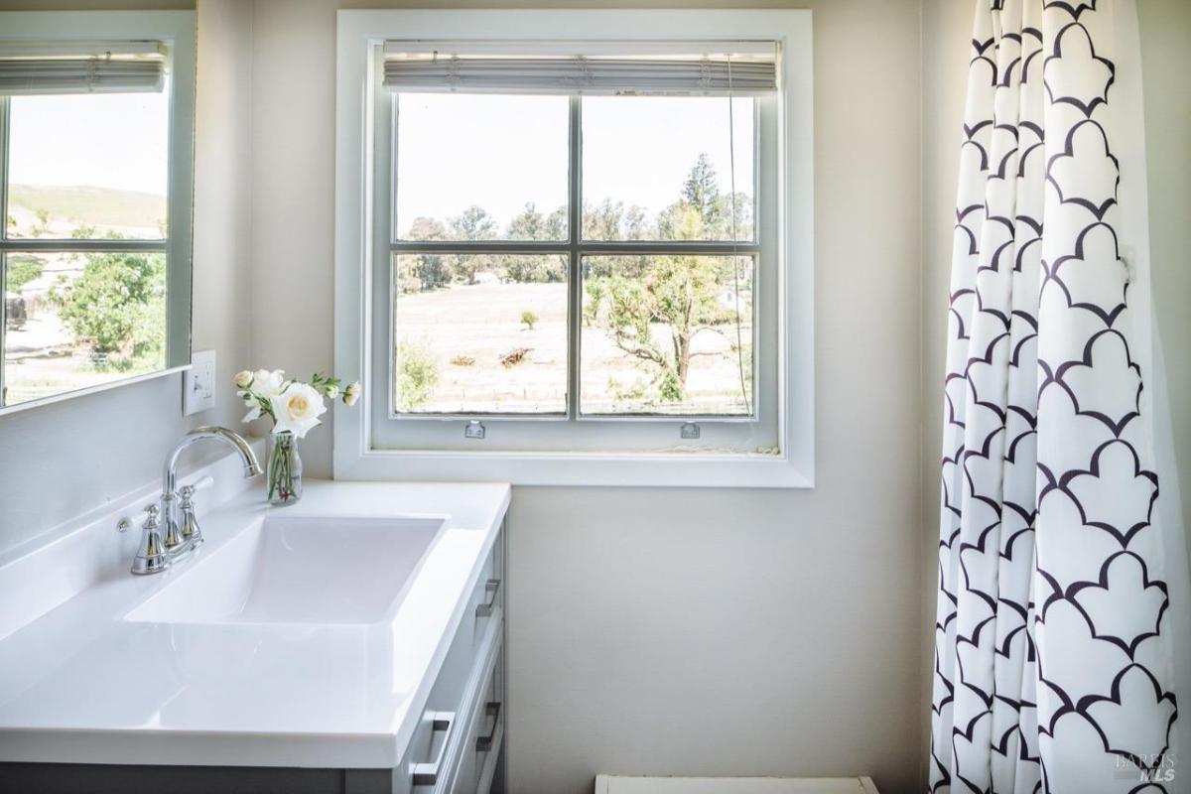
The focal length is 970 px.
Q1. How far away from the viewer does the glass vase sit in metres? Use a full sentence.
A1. The range from the camera to the glass vase is 1.79 m.

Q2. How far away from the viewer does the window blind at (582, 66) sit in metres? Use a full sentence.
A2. The distance between the lens and the window blind at (582, 66) is 1.98 m.

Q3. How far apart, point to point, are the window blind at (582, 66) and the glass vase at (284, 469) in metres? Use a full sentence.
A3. The direct distance between the window blind at (582, 66) and the glass vase at (284, 469) works out to 0.99 m.

